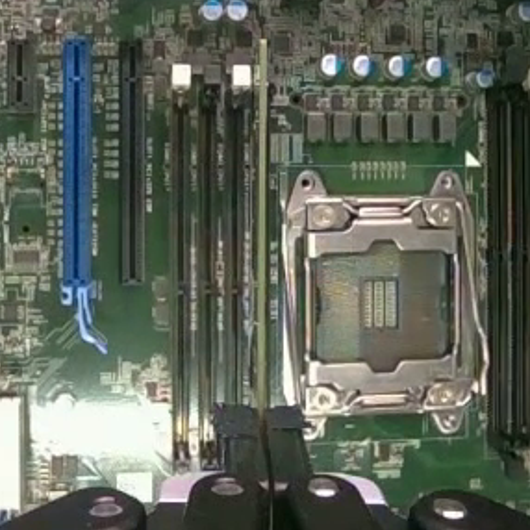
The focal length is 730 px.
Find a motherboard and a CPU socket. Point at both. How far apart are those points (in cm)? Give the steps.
Motherboard: pixel (112, 188), depth ~ 27.5 cm
CPU socket: pixel (384, 336), depth ~ 28.1 cm
Offset across the image ~ 11.9 cm
Depth offset = 28.1 - 27.5 = 0.6 cm
Distance = sqrt(offset across the image**2 + depth offset**2) = sqrt(11.9**2 + 0.6**2) = 11.9 cm
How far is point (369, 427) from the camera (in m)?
0.283
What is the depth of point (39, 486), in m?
0.271
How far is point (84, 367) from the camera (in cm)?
27.3
